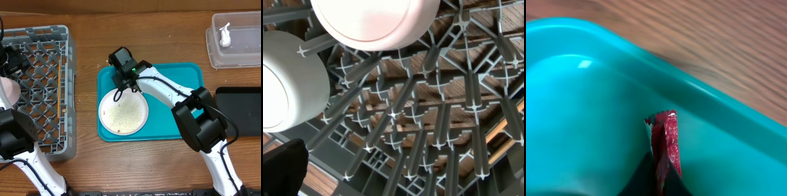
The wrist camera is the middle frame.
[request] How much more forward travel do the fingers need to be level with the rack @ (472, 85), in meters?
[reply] 0.140 meters
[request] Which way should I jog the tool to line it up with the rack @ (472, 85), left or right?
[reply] right
